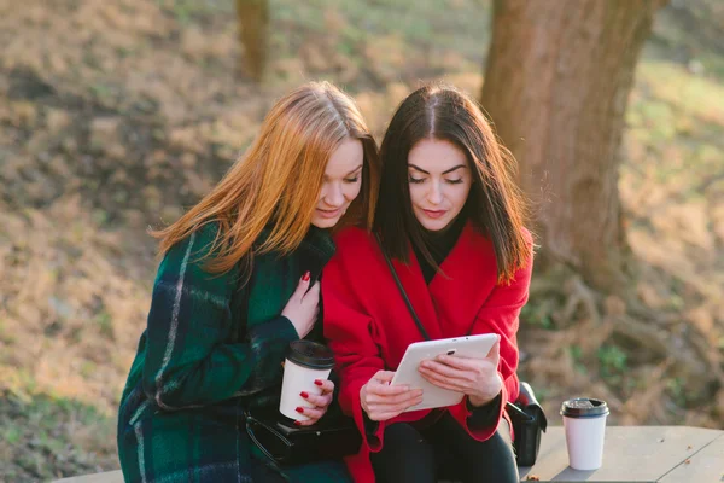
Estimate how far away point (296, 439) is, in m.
2.81
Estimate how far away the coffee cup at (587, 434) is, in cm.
327.1
